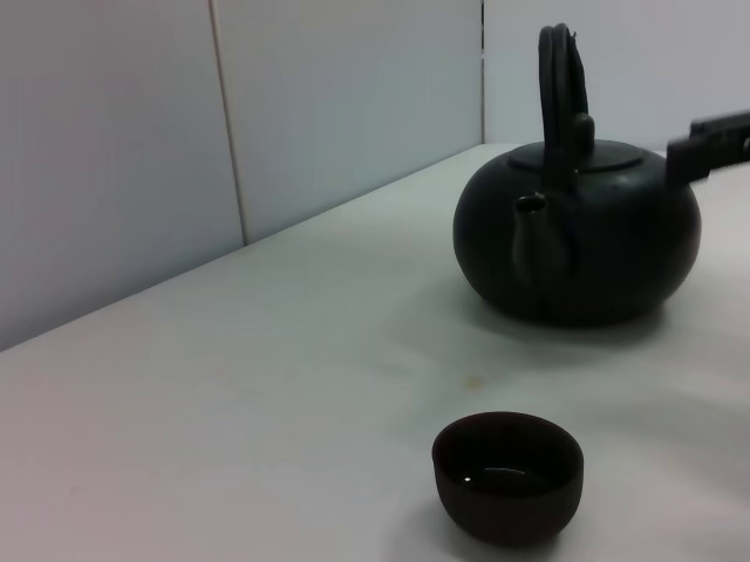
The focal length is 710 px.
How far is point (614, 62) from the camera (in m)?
0.750
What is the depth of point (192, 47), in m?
0.497
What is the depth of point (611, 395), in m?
0.330
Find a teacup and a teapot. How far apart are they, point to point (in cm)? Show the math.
Teacup: at (508, 474), depth: about 27.1 cm
Teapot: at (574, 240), depth: about 35.5 cm
Gap in the image plane: about 10.6 cm
Depth gap = 35.5 - 27.1 = 8.4 cm
Total distance = sqrt(gap in the image plane^2 + depth gap^2) = sqrt(10.6^2 + 8.4^2) = 13.5 cm
